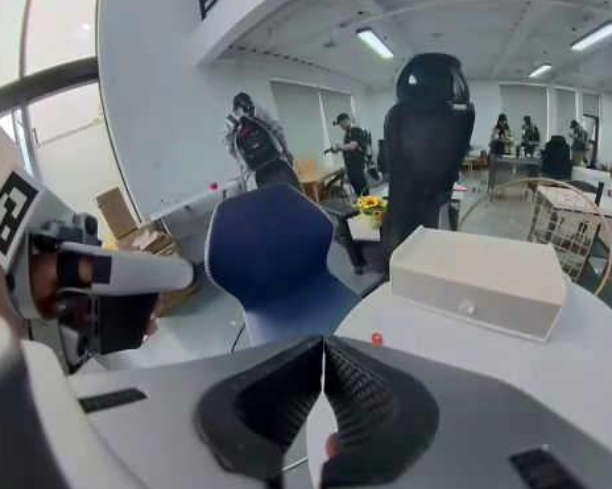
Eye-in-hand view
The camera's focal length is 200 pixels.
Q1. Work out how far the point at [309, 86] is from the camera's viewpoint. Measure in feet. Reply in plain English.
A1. Along the camera's viewing axis, the point at [309, 86] is 11.2 feet out.

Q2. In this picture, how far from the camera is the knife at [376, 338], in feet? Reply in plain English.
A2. As far as I can tell, the knife at [376, 338] is 0.8 feet from the camera.

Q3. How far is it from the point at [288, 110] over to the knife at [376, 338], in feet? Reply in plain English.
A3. distance from the point at [288, 110] to the knife at [376, 338] is roughly 12.8 feet

